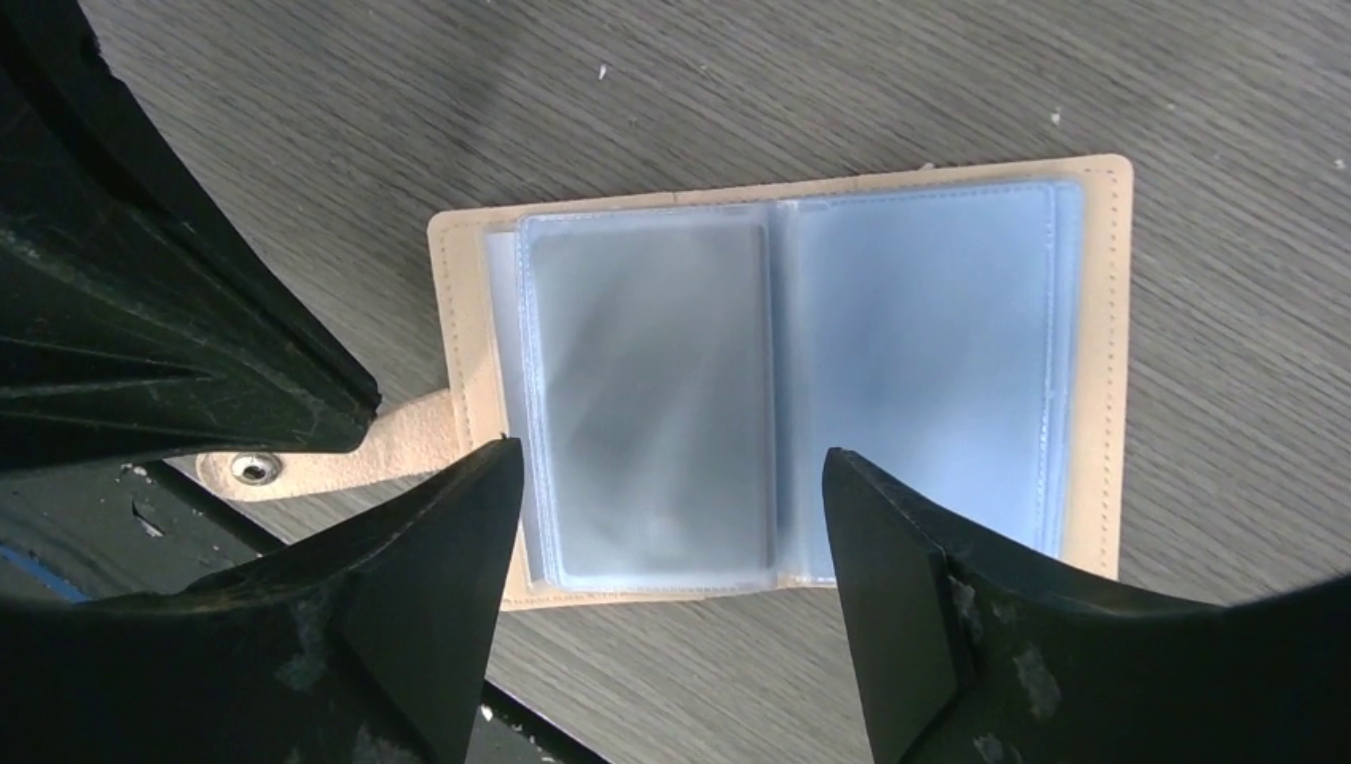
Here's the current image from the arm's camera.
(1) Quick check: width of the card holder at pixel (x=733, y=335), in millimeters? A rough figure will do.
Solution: 95
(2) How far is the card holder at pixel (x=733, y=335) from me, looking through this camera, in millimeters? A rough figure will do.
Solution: 162
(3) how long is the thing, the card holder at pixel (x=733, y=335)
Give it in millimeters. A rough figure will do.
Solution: 135
